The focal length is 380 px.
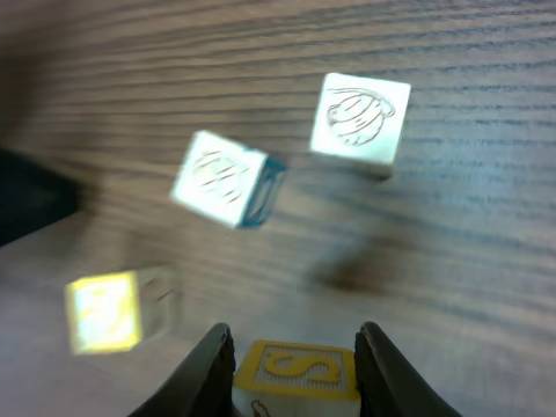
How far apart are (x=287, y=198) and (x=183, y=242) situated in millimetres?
55

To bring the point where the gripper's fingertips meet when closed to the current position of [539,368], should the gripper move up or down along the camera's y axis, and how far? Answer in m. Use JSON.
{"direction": "down", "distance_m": 0.026}

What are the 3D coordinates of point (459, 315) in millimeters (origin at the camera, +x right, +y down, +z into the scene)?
(72, 43, 146)

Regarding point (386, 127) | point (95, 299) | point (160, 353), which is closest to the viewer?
point (386, 127)

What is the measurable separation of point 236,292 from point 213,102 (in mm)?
90

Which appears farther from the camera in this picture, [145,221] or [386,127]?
[145,221]

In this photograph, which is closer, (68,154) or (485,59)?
(485,59)

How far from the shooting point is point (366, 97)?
0.425 ft

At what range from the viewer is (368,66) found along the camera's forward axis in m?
0.159

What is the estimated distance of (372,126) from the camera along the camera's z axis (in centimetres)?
12.9

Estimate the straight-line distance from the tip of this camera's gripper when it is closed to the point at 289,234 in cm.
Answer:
7.5

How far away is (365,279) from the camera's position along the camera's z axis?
0.157 metres

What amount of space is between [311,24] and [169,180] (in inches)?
3.84

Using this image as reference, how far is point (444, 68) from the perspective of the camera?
150 millimetres

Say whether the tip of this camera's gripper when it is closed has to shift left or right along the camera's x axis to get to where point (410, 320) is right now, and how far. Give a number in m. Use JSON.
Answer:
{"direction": "right", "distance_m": 0.050}

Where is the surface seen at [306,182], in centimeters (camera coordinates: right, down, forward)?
(1.3, -1.1, 16.5)

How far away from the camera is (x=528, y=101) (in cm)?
14.1

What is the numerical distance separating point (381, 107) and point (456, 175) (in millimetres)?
46

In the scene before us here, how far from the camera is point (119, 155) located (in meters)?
0.193

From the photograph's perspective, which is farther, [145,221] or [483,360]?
[145,221]

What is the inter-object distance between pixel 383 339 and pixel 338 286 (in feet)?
0.259

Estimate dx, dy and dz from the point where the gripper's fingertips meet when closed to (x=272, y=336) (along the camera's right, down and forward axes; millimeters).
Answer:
(-6, 23, 73)

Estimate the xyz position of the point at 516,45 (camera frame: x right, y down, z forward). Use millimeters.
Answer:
(94, -64, 143)

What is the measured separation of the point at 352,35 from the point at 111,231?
14.9 cm

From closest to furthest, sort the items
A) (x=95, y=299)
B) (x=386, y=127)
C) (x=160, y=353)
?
(x=386, y=127) < (x=95, y=299) < (x=160, y=353)

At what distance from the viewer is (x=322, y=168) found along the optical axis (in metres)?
0.163

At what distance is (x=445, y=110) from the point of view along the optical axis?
0.149 m
